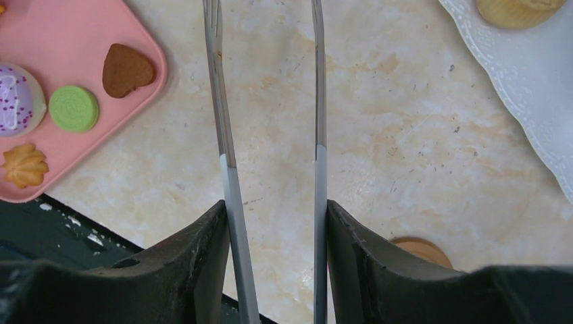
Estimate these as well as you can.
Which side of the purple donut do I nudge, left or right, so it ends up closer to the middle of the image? left
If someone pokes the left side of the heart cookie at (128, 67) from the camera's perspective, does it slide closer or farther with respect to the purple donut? farther
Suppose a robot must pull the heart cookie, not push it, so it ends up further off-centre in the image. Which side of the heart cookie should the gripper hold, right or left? left
